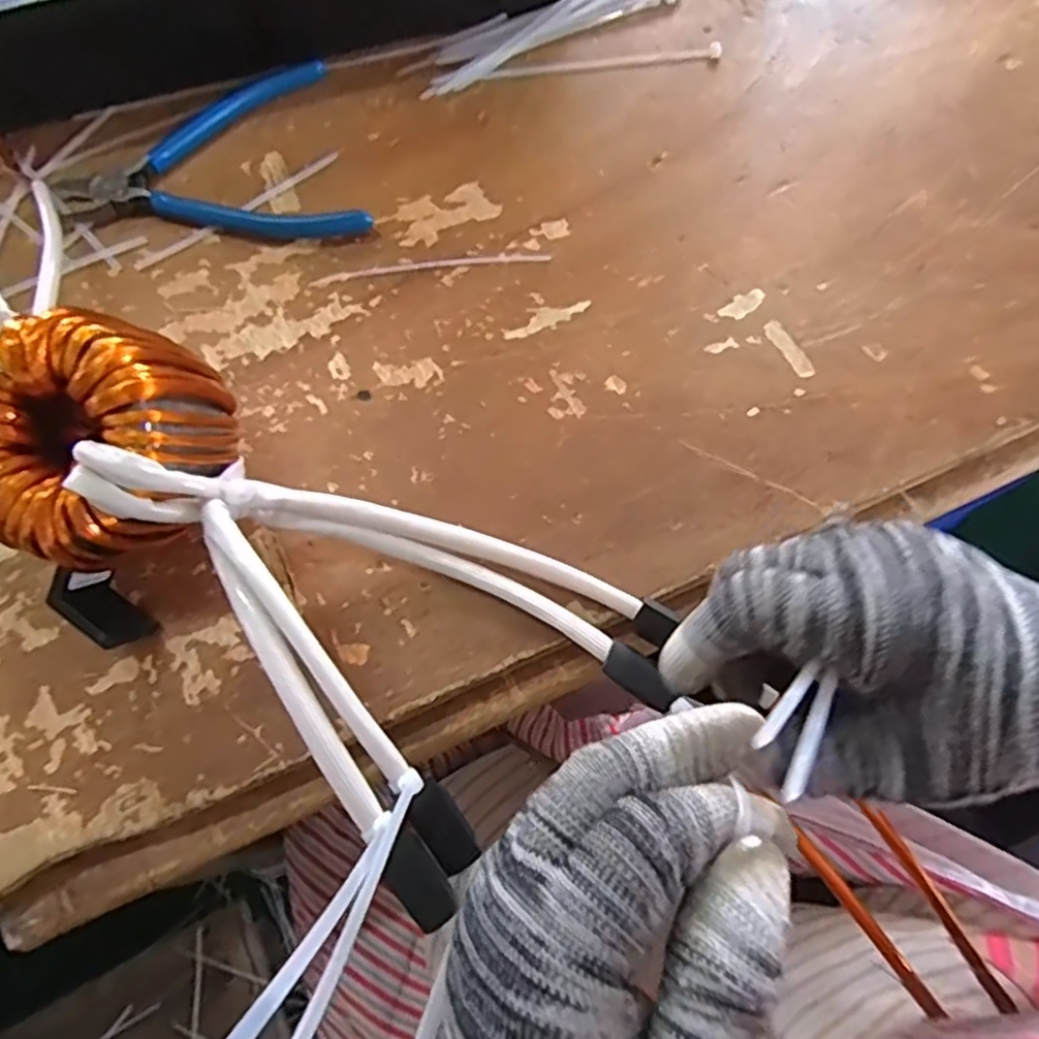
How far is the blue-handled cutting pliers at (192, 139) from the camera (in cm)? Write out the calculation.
Opposite edges: (54, 185), (372, 230)
Real size across the view ≈ 16.1 cm
Size in the image = sqrt((372 - 54)^2 + (230 - 185)^2) = 321 px
Focal length ≈ 720 px
Distance from the camera = focal length * real size / size in the image = 720 * 16.1 / 321 = 36.1 cm
